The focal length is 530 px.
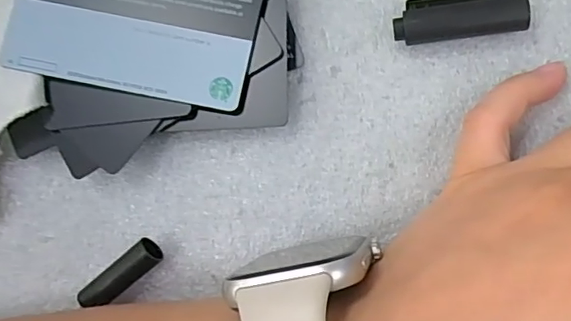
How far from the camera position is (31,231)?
0.205 metres

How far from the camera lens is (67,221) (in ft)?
0.666

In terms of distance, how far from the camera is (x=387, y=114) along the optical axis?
0.184m

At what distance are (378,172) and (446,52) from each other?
0.049 meters

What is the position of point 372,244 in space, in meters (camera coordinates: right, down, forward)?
(0.026, 0.025, 0.156)

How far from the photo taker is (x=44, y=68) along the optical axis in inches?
7.71

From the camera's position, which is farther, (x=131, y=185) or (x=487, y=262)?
(x=131, y=185)

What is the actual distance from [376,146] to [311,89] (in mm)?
31

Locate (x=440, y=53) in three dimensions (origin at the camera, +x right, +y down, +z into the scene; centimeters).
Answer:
(5.5, -3.8, 18.4)

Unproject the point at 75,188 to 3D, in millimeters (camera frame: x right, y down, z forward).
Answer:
(-73, 10, 203)

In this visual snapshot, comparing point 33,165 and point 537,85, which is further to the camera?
point 33,165

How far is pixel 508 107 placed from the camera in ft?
0.529

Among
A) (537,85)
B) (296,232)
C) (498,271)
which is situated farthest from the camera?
(296,232)

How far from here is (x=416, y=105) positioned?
18.3cm

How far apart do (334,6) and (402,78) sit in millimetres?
37

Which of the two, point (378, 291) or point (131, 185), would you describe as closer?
point (378, 291)

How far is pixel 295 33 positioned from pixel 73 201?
9.9 centimetres

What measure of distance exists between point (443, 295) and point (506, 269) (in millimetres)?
16

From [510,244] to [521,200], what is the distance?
0.047ft

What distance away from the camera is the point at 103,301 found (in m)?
0.190

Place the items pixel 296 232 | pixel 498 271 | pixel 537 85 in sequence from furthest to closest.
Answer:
pixel 296 232 > pixel 537 85 > pixel 498 271

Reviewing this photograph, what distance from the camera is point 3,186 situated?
20.7 centimetres

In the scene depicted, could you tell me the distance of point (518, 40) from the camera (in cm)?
17.9
